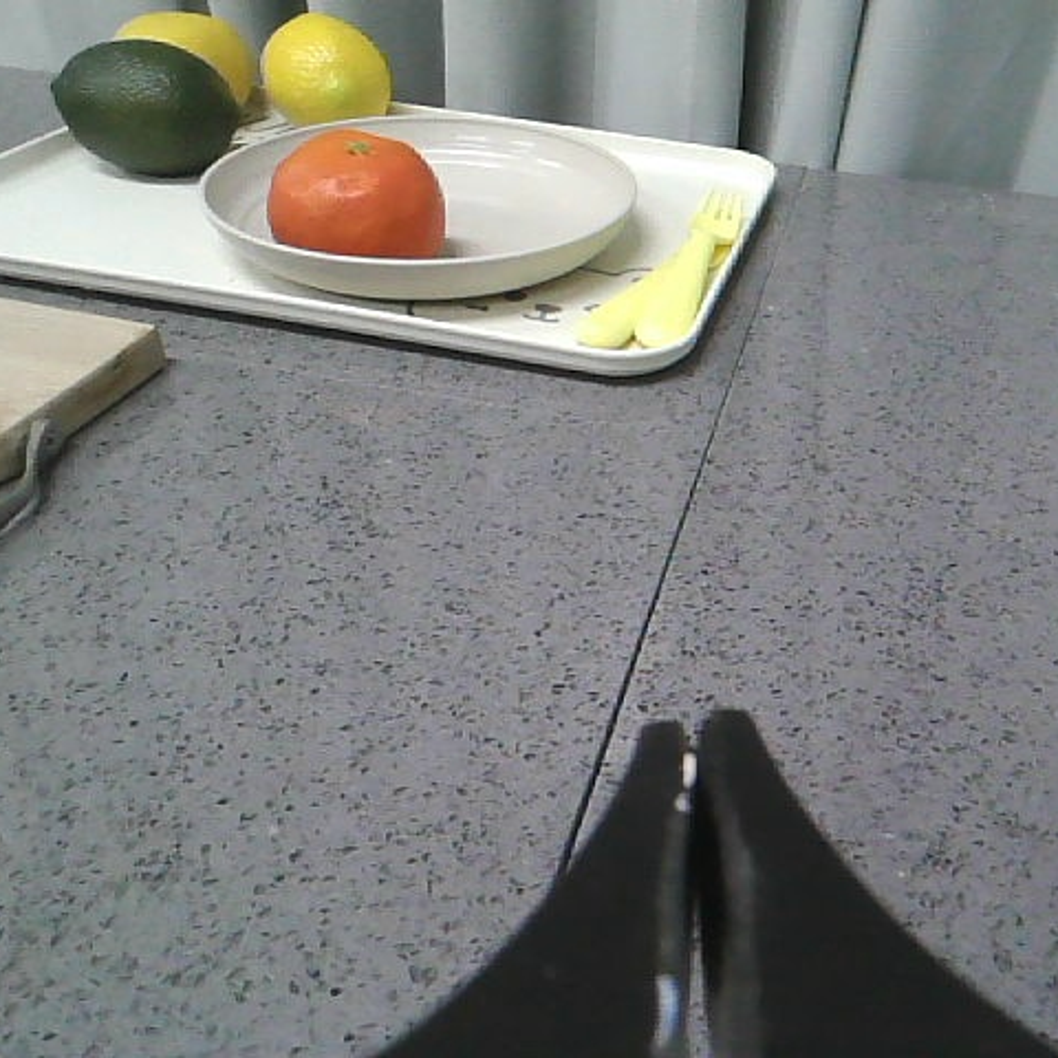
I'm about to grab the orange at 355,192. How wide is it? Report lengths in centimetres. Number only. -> 6.8
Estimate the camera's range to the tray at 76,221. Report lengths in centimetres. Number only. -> 51.9
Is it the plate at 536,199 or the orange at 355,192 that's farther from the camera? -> plate
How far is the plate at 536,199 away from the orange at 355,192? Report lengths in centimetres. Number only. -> 14.7
